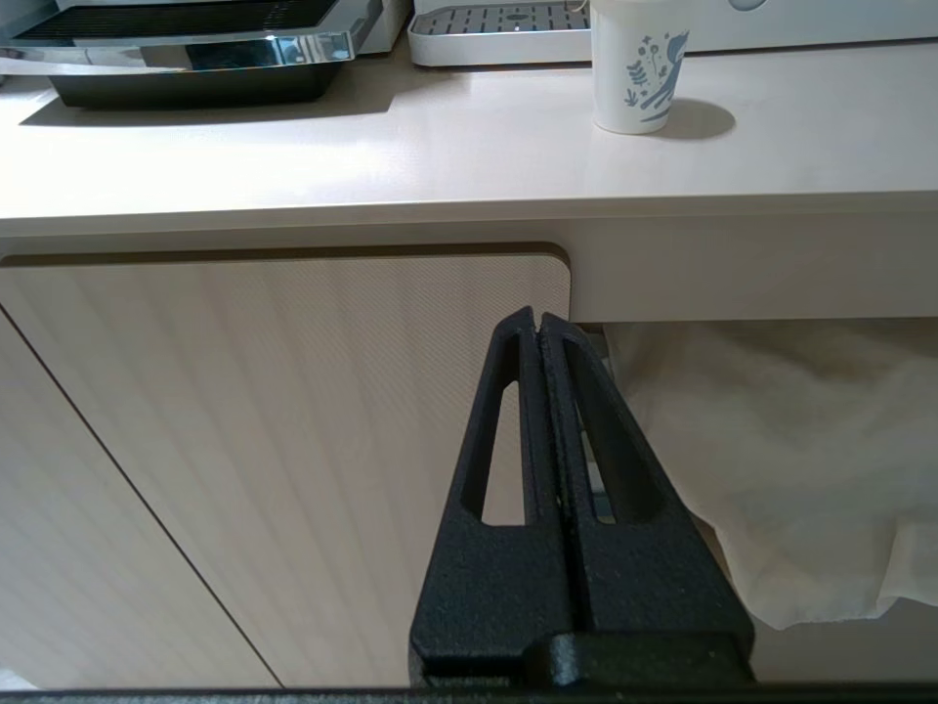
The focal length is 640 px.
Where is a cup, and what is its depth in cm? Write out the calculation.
Position in the image: (640, 32)
Opposite edges: (592, 66), (680, 66)
Apparent size = 680 − 592 = 88 px
True size ≈ 5.8 cm
Distance from the camera = focal length × true size / apparent size = 640 × 5.8 / 88 = 42.2 cm
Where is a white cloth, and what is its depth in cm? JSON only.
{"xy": [878, 446], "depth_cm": 69.1}
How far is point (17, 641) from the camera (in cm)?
89.9
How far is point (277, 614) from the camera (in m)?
0.80
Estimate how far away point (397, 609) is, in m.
0.77
